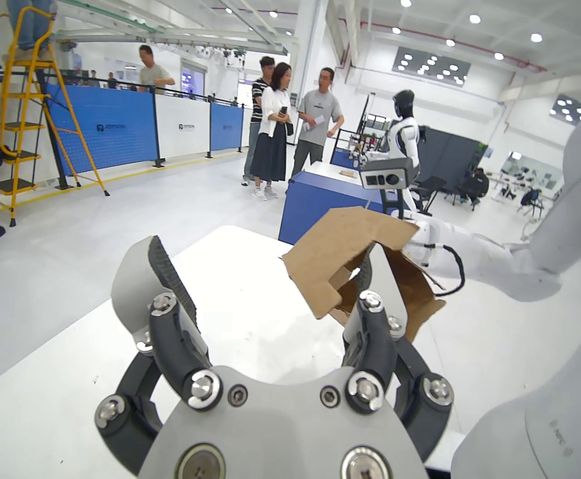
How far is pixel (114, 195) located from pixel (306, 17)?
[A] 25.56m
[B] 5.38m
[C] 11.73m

B

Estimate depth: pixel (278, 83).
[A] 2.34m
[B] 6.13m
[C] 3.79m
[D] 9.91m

A

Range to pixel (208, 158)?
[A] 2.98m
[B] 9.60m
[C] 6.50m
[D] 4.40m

D

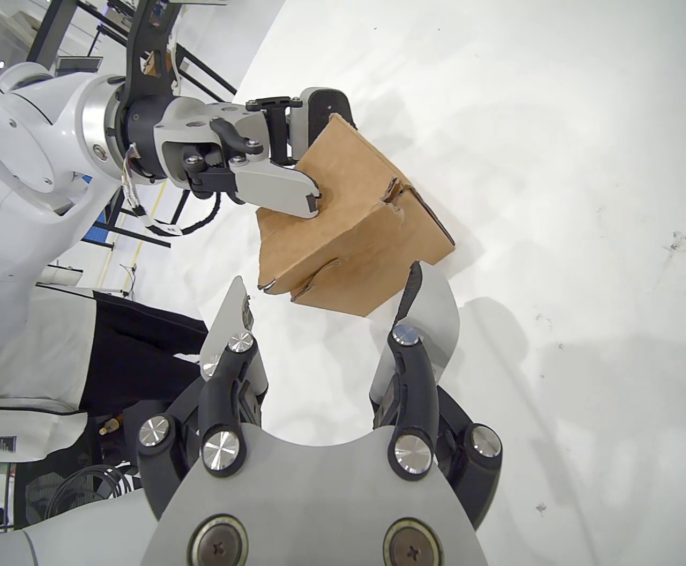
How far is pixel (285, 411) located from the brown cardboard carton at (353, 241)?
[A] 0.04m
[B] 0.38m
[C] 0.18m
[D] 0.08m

C

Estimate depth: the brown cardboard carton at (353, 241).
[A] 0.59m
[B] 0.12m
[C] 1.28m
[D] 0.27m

B

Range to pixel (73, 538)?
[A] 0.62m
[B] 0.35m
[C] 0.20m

C

